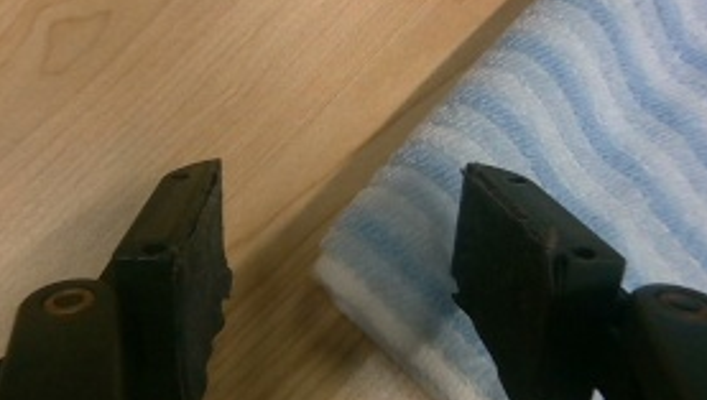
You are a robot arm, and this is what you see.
Depth of the towel @ (669, 113) from the viewer? Reply in plain English.
Answer:
Around 15.0 centimeters.
Is the point at (432, 131) at a shallower depth than the point at (649, 202)? (yes/no)
Answer:
Yes
Depth estimate for the point at (80, 98), please. Reply in plain English.
Answer:
Its depth is about 12.4 centimeters.
depth of the point at (177, 103)
Reply in plain English.
Answer:
It's roughly 12.8 centimeters from the lens.
